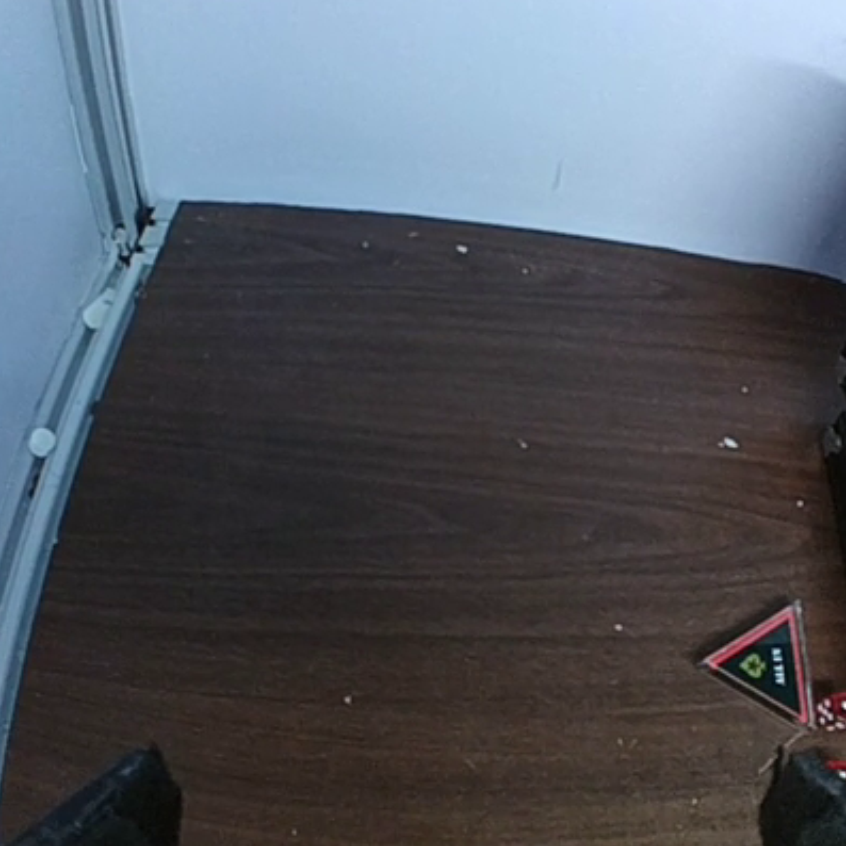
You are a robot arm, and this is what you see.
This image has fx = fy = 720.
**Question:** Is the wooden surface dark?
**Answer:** Yes, it's dark brown.

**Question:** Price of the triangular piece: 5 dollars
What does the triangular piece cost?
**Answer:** The triangular piece costs 5 dollars.

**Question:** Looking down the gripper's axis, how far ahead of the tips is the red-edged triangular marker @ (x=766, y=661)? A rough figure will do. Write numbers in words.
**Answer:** One hundred eighty-four millimetres

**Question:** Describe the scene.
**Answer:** A dark brown wood-grain surface, scattered with small pale specks, meets a whitish wall at the back and a pale frame on the left. A triangular piece with a red border lies near the right edge beside red dice, and two dark gripper tips show at the bottom.

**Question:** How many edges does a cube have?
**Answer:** Twelve edges.

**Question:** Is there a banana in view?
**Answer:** No, there isn't.

